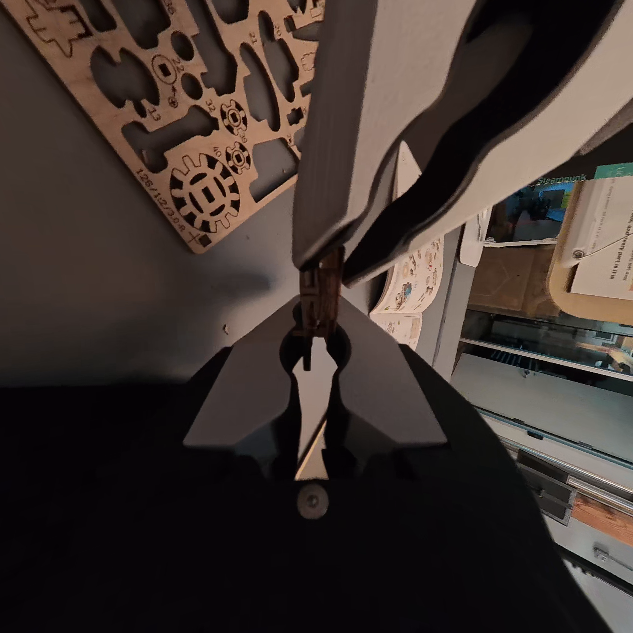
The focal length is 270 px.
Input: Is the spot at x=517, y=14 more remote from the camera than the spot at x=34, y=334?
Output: No
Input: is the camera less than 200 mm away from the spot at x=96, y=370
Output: Yes
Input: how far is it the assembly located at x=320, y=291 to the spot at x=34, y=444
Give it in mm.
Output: Around 93 mm
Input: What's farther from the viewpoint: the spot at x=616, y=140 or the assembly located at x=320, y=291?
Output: The spot at x=616, y=140
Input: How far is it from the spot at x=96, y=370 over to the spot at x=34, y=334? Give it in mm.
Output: Around 22 mm
